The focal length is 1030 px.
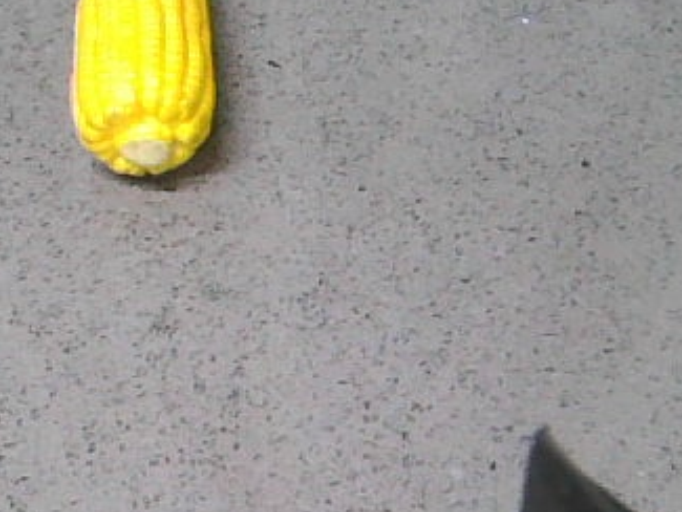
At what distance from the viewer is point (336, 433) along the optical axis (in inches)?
12.62

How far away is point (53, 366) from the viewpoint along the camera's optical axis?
1.074 feet

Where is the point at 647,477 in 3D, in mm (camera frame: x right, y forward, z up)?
(90, 320, -66)

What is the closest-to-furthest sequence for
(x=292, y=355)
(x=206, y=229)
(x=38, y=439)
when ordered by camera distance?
(x=38, y=439) → (x=292, y=355) → (x=206, y=229)

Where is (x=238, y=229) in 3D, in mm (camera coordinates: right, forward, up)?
(-37, 368, 9)

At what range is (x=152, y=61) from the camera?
13.98 inches

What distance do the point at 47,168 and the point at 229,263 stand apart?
0.083 meters

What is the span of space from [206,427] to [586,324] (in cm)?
13.0

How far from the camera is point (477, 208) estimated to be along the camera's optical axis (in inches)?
15.03

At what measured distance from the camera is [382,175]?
0.389 metres

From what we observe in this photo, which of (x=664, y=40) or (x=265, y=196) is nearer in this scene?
(x=265, y=196)

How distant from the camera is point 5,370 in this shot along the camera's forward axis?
12.79 inches

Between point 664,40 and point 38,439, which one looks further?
point 664,40

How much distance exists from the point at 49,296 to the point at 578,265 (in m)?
0.182

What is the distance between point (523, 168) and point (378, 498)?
0.146 m

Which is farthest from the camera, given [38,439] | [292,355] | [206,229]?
[206,229]

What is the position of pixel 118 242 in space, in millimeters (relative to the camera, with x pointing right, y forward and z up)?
(-79, 361, 5)

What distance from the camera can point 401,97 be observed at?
415mm

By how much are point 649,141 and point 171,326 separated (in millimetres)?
196

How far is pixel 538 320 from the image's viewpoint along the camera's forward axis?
353mm

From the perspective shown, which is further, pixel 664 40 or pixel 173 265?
pixel 664 40

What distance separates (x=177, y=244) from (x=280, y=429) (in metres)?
0.082

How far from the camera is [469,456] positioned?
0.319 m
